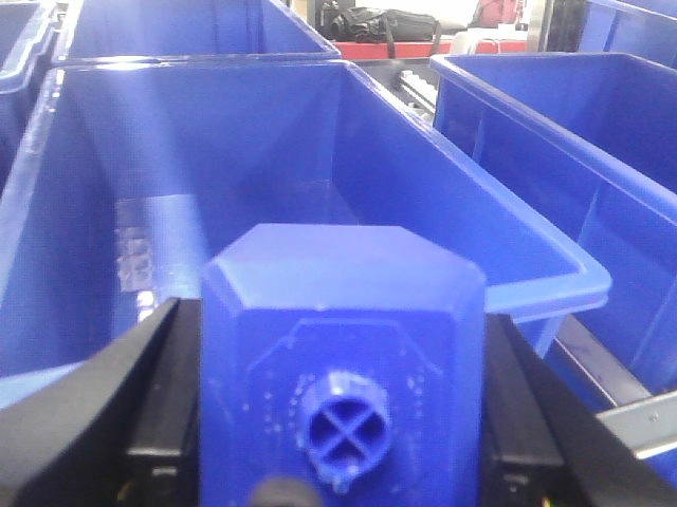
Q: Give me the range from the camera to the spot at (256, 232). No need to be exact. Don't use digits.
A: one hundred six millimetres
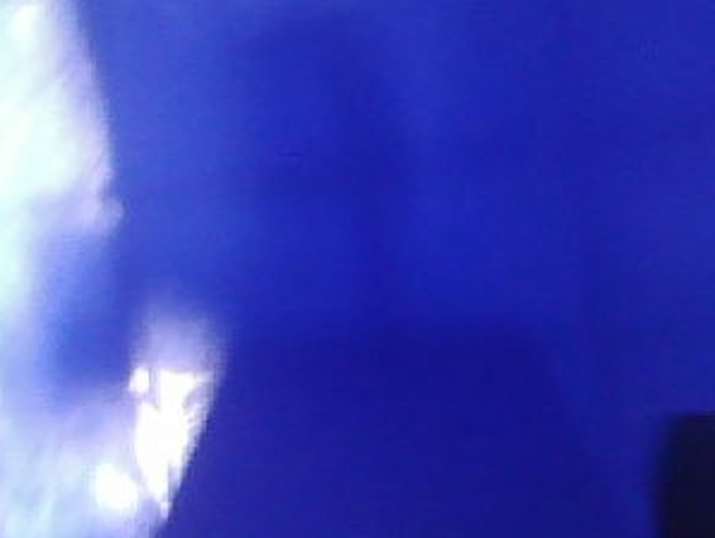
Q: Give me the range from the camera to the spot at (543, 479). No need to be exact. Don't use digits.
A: one hundred twenty-two millimetres
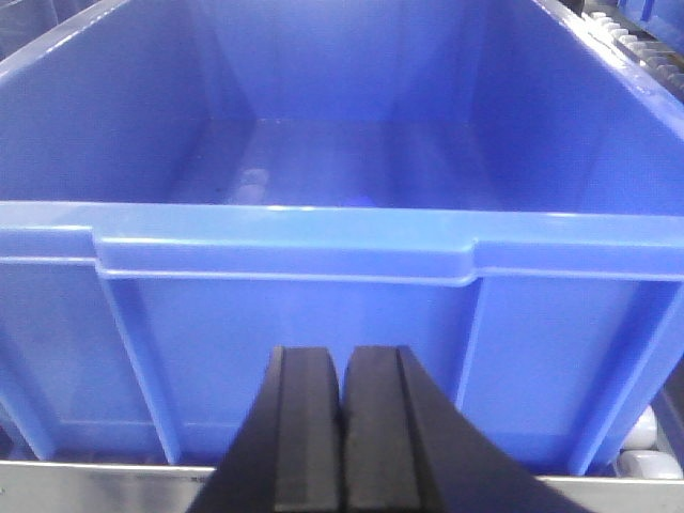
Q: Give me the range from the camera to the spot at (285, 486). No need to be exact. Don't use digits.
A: seventy-one millimetres
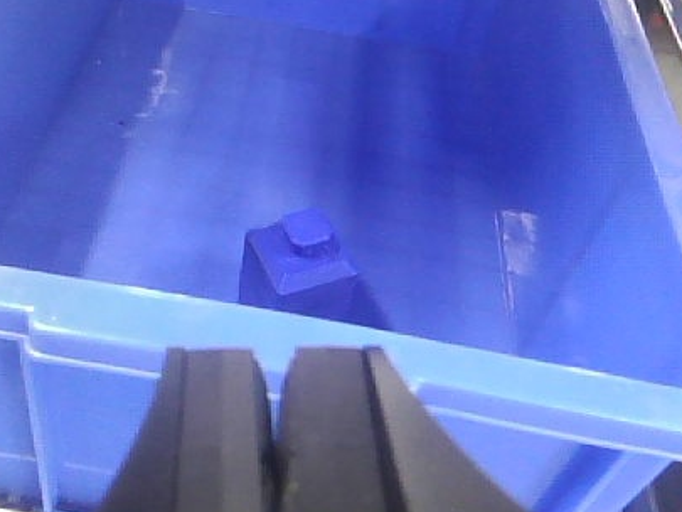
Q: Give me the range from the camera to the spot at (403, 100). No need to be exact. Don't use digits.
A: six hundred forty-one millimetres
